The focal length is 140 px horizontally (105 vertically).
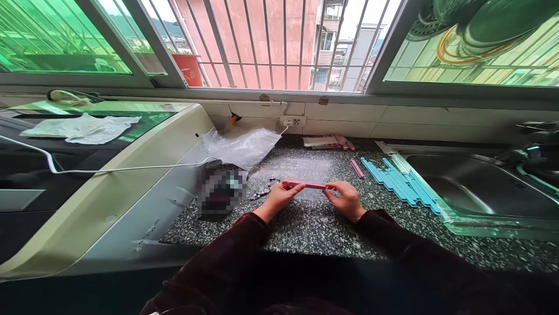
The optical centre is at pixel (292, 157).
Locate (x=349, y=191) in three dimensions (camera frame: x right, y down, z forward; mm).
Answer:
(133, 105, 324)

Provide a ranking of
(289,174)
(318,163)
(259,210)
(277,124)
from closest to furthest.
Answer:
(259,210), (289,174), (318,163), (277,124)

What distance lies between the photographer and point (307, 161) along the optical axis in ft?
1.74

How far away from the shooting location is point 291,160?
535mm

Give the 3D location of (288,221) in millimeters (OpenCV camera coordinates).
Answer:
(-11, 210, 340)

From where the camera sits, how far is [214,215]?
35.3 centimetres

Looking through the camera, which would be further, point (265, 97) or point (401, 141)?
point (401, 141)

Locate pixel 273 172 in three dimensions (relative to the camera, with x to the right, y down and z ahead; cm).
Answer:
(-6.8, 6.8, 48.4)

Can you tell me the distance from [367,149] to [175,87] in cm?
90.8

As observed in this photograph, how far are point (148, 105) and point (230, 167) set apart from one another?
1.244ft

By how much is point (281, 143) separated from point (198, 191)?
1.292ft

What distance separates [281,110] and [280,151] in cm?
22.7

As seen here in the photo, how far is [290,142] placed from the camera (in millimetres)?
643

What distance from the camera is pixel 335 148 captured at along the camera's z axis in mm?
605

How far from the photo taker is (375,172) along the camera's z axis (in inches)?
18.76

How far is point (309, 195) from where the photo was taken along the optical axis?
0.41 meters

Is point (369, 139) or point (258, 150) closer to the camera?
point (258, 150)

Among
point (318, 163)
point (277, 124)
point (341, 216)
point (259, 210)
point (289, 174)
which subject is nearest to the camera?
point (259, 210)

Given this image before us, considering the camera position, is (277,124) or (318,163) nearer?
(318,163)

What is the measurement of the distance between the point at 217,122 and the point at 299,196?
56.9 cm

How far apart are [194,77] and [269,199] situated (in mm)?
1202

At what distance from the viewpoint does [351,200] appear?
1.031 ft

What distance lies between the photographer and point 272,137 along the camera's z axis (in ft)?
1.79
